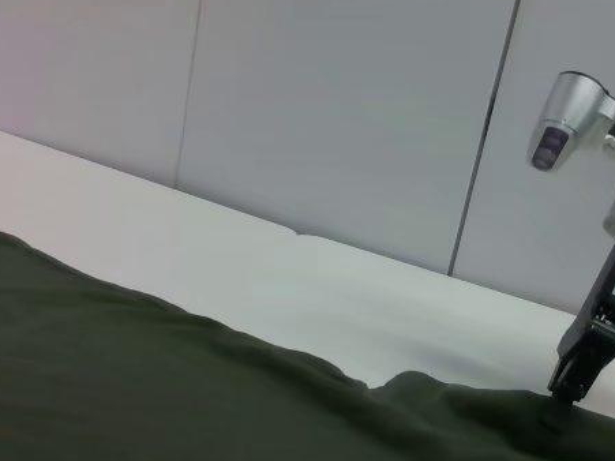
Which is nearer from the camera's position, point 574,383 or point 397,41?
point 574,383

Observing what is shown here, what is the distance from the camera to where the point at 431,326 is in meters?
0.75

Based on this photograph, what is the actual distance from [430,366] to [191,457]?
25.2 centimetres

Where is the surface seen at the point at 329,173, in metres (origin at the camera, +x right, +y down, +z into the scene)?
(0.025, -0.066, 0.961)

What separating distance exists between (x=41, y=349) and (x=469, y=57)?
1.748 ft

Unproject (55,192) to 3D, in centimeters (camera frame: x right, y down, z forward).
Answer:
(-27.9, -4.1, 93.6)

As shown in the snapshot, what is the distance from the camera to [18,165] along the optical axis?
1.01 metres

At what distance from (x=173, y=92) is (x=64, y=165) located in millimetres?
166

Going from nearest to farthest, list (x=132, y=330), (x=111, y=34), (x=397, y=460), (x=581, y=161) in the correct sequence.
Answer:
(x=397, y=460), (x=132, y=330), (x=581, y=161), (x=111, y=34)

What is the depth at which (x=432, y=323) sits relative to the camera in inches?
29.88

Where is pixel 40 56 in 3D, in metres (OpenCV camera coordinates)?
(-0.349, -0.227, 1.111)

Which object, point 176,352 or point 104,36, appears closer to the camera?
point 176,352

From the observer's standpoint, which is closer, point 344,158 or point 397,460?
point 397,460

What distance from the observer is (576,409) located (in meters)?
0.56

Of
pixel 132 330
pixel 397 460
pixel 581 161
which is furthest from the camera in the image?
pixel 581 161

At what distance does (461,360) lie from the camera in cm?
68.4

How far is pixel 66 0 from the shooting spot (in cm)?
107.9

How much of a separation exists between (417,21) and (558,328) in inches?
13.90

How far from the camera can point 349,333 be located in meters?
0.70

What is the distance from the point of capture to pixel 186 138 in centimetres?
103.7

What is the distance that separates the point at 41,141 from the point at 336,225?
43.9 centimetres

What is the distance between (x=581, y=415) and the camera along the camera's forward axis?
0.55 m

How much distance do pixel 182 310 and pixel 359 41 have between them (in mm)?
402
